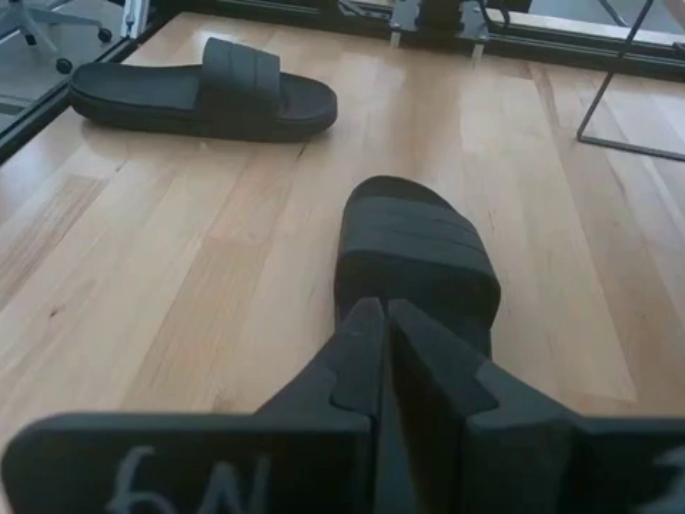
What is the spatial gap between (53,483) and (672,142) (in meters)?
0.59

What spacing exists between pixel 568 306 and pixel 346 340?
0.908ft

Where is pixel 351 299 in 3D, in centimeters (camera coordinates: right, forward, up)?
(0.5, 25.0, -2.2)

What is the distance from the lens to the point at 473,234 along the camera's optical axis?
0.28 m

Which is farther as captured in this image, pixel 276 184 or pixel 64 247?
pixel 276 184

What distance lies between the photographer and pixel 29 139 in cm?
39.5

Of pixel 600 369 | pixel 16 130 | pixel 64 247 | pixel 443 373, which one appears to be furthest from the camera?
pixel 16 130

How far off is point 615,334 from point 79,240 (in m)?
0.36

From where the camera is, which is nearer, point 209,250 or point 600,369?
point 600,369

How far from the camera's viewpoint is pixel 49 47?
2126mm

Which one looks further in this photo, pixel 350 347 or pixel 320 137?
pixel 320 137

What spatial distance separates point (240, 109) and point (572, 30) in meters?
0.52

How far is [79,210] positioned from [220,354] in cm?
16.7

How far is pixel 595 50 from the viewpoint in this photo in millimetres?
599

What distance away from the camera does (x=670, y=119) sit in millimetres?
521

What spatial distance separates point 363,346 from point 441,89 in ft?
1.64

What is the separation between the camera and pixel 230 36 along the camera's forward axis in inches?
22.61

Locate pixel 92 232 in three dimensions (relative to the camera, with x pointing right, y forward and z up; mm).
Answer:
(-174, 321, 17)

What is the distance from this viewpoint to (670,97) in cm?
56.1

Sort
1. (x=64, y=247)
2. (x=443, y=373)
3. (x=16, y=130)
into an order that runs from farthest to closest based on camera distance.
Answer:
(x=16, y=130) > (x=64, y=247) > (x=443, y=373)

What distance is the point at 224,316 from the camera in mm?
282

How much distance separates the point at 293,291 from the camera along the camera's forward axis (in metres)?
0.30

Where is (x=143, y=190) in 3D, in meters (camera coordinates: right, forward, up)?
(-0.153, 0.356, 0.051)
